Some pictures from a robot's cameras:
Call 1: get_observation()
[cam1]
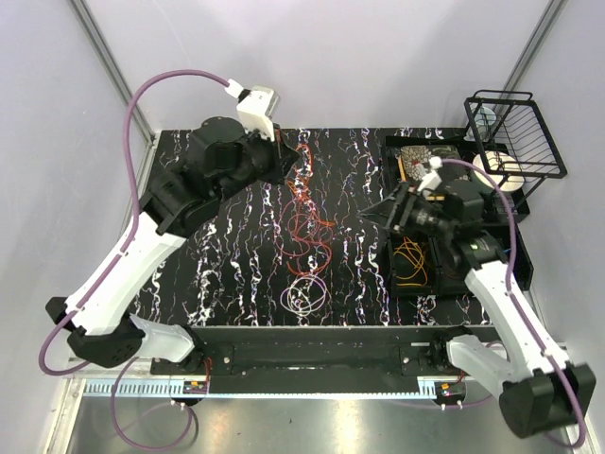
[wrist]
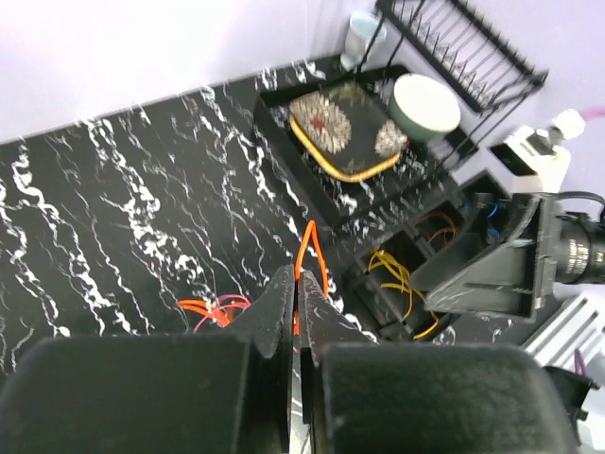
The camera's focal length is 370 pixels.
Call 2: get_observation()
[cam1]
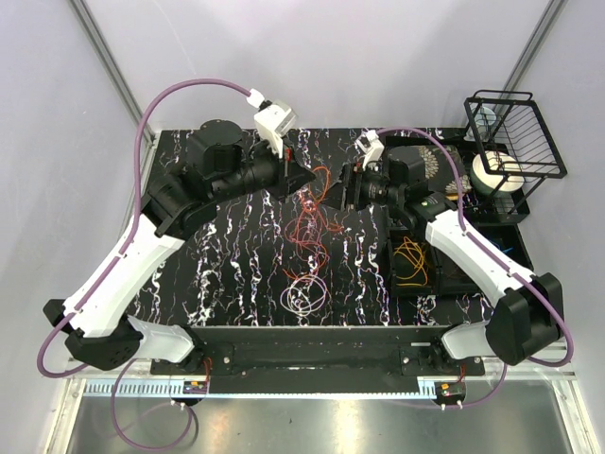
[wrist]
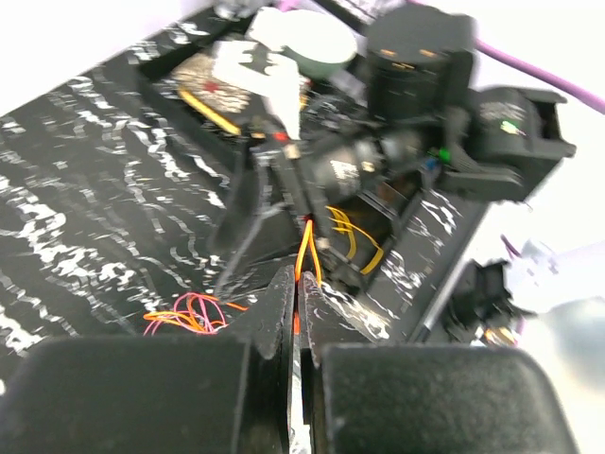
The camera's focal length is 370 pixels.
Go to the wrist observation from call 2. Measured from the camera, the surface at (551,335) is 0.657m away.
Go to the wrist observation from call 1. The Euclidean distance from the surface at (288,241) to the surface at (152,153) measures 0.288m.
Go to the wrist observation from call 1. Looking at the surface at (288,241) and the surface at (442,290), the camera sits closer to the surface at (442,290).
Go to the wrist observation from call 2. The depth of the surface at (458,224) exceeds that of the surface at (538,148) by 0.468m.
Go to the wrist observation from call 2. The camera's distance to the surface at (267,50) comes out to 0.229m.
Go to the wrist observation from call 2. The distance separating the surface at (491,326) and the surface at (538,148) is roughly 0.368m.
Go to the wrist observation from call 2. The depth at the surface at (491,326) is 0.536m.
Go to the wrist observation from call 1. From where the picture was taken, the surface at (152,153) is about 0.645m away.
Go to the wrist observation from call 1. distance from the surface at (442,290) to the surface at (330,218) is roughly 0.353m
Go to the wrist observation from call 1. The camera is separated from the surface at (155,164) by 0.636m.
